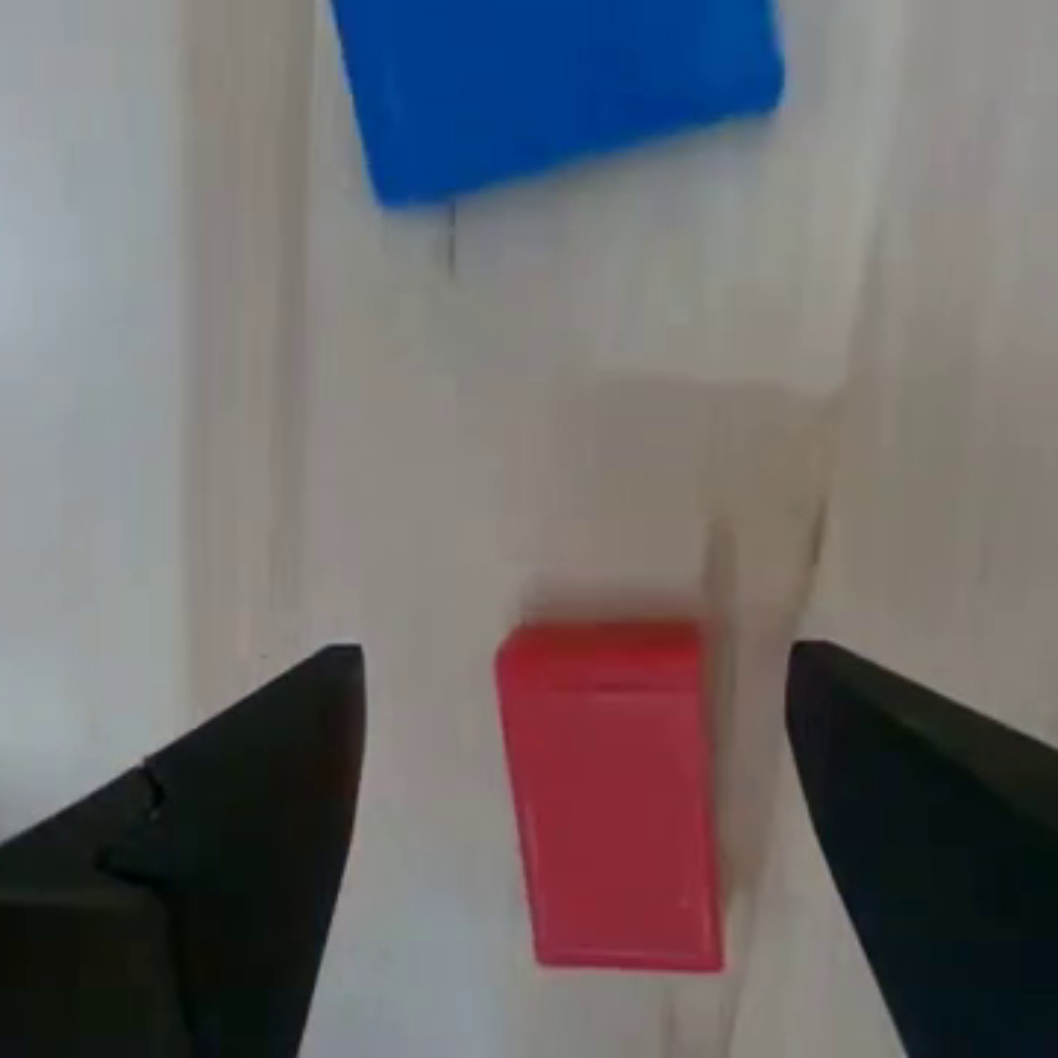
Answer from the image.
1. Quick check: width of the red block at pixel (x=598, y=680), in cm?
3.3 cm.
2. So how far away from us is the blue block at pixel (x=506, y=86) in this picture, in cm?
14.1 cm.
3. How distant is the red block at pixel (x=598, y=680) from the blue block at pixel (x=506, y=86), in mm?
93 mm.
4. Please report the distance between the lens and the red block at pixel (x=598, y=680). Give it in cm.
15.5 cm.
